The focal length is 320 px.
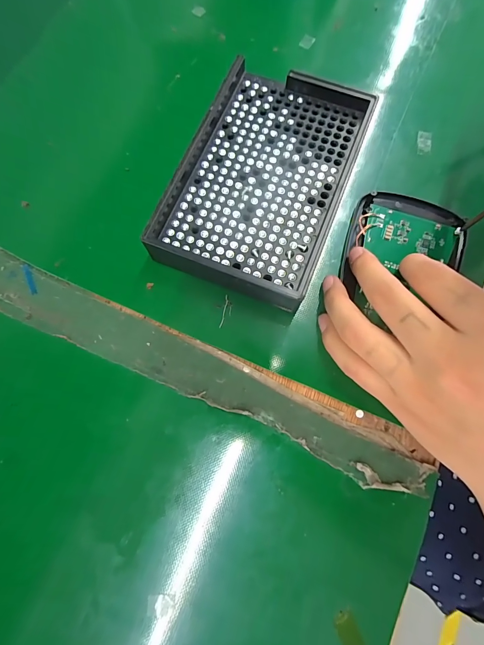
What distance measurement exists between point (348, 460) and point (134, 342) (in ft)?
0.415

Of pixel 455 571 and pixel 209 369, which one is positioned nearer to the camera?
pixel 209 369

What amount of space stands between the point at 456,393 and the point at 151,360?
5.56 inches

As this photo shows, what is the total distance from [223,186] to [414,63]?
0.175 meters

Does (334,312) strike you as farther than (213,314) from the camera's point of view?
No

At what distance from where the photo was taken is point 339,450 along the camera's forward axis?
0.527 feet

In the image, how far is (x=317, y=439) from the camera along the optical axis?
0.162 m

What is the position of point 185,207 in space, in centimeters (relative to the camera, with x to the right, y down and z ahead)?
(-3.2, -6.6, 18.3)

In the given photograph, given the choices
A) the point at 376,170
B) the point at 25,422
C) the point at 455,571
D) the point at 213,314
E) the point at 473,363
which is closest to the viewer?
the point at 473,363

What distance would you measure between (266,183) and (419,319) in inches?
4.40

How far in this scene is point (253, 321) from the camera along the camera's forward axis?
18.0 cm

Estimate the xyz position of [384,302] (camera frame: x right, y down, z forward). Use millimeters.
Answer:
(65, -9, 146)

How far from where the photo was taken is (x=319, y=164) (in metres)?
0.189

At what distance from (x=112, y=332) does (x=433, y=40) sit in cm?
30.2

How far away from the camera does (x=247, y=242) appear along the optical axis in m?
0.177

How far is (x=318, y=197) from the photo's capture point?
18.3 centimetres

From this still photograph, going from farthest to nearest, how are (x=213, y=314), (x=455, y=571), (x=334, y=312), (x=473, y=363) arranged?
(x=455, y=571) → (x=213, y=314) → (x=334, y=312) → (x=473, y=363)

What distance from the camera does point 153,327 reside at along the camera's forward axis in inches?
7.08

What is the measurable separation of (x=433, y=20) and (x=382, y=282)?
0.764ft

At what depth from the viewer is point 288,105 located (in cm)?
20.0

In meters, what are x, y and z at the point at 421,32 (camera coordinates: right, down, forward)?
(0.131, -0.212, 0.233)

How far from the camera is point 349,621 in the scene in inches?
5.58

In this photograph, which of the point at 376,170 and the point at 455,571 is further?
the point at 455,571
